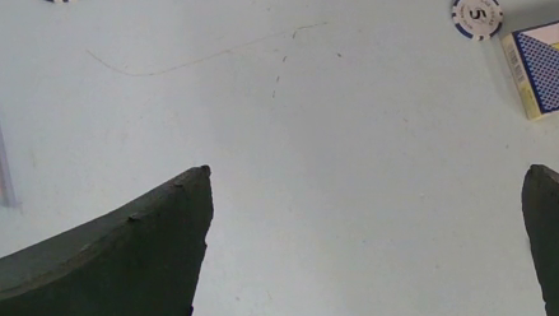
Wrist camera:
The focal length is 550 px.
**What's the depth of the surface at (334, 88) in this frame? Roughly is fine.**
Looks like 0.38 m.

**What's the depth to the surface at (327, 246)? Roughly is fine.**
0.37 m.

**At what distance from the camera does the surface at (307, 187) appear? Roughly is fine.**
Roughly 0.37 m from the viewpoint.

